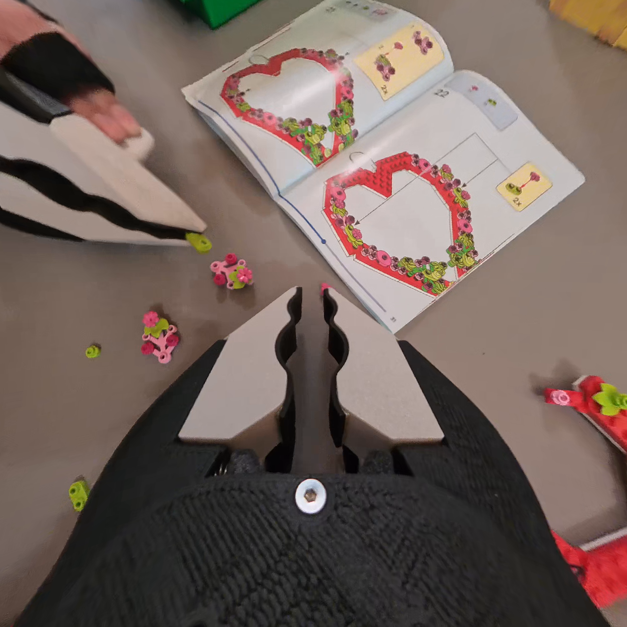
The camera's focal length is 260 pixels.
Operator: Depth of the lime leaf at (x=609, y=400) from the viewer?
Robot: ~132 millimeters
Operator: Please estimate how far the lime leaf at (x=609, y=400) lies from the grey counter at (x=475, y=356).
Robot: ~61 millimeters
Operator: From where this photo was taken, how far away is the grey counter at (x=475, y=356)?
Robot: ~157 millimeters
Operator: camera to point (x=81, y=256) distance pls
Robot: ~187 millimeters
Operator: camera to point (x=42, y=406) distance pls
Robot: ~166 millimeters
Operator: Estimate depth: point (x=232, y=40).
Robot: ~221 millimeters
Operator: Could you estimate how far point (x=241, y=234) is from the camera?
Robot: ~184 millimeters
